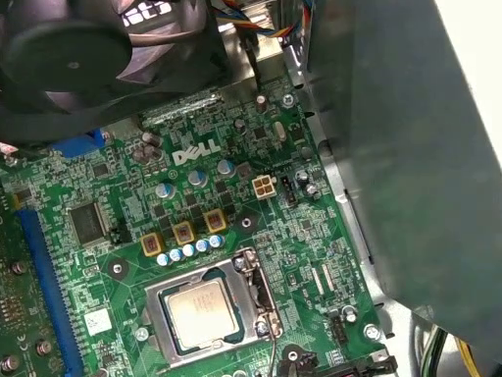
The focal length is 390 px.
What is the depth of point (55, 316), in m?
0.201
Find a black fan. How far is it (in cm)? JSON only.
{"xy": [53, 68], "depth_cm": 11.7}
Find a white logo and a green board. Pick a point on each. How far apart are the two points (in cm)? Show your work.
White logo: pixel (181, 156), depth ≈ 21.5 cm
Green board: pixel (299, 240), depth ≈ 21.0 cm
Offset in the image plane ≈ 7.9 cm
Depth offset = 21.5 − 21.0 = 0.5 cm
Straight-line distance = √(offset in the image plane² + depth offset²) = √(7.9² + 0.5²) = 7.9 cm
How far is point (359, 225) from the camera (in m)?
0.217
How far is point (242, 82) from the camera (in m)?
0.190
